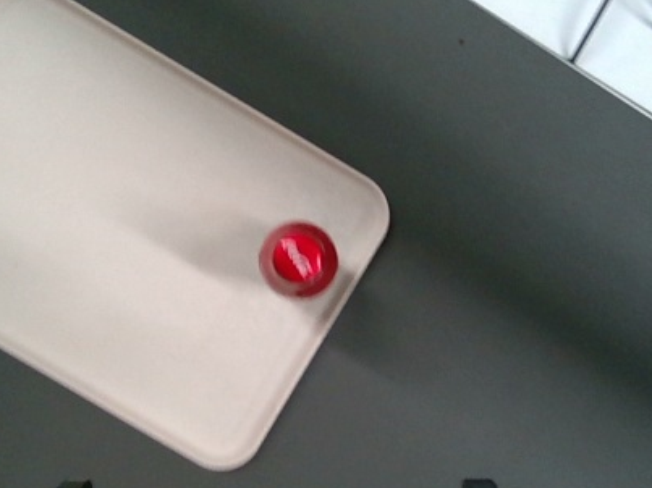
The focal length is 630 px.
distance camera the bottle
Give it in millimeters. approx. 380 mm
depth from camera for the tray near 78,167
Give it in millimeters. approx. 506 mm
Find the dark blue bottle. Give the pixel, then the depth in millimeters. I don't see a dark blue bottle.
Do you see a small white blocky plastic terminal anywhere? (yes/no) no
